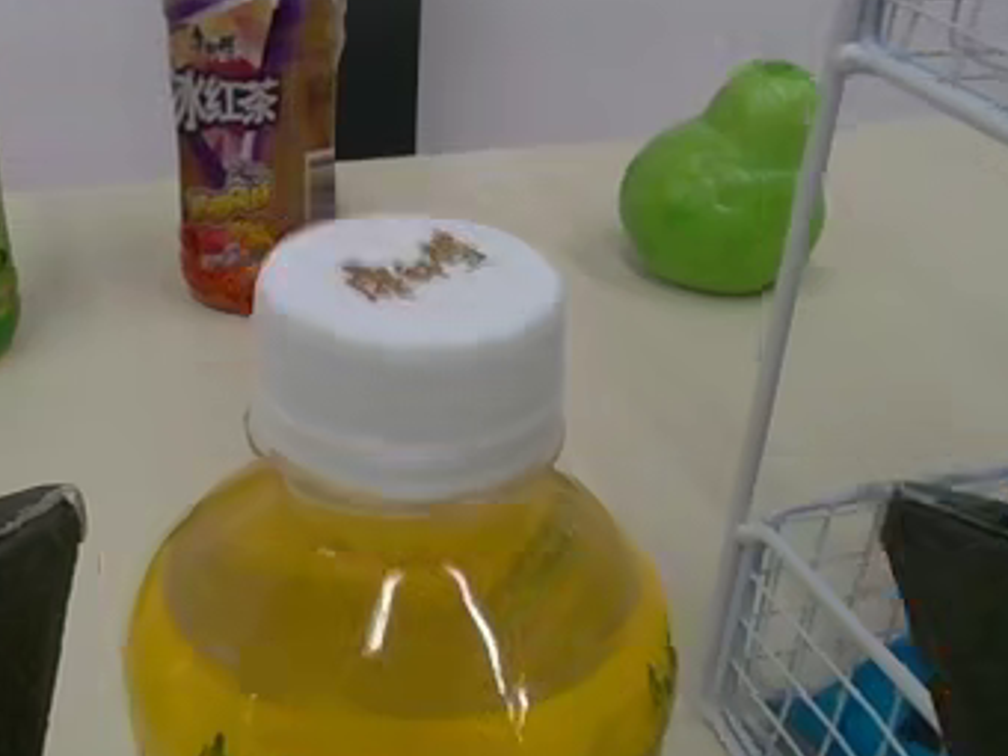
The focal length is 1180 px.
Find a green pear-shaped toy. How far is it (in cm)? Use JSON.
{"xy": [710, 188], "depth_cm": 42.7}
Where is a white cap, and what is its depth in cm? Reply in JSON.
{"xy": [413, 333], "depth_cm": 9.9}
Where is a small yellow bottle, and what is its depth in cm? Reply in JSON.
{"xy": [398, 653], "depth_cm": 11.0}
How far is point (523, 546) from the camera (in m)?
0.116
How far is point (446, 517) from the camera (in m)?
0.109
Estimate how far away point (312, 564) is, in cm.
11.3
